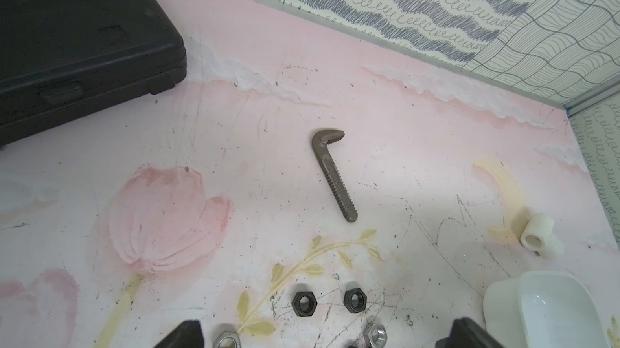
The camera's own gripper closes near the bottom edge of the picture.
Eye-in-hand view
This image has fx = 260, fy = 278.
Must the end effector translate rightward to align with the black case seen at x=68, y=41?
No.
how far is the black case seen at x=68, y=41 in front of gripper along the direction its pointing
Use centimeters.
22.4 centimeters.
